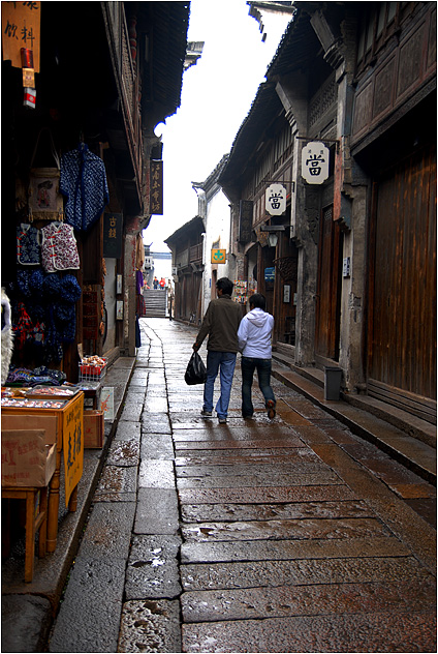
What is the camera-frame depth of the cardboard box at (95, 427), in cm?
487.1
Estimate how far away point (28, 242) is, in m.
4.770
